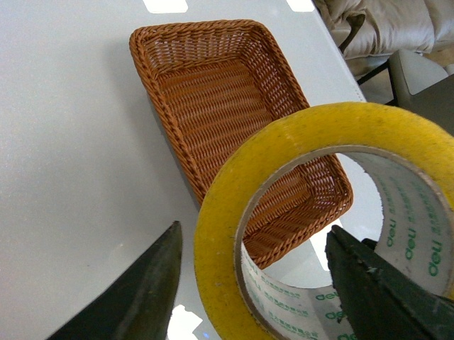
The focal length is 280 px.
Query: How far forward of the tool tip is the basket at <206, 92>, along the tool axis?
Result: 37.1 cm
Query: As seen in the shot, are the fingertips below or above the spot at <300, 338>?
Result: Above
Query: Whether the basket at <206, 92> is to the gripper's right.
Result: No
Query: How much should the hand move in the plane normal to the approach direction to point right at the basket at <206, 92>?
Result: Left: 4.1 cm, then down: 4.2 cm
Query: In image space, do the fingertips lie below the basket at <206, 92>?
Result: Yes
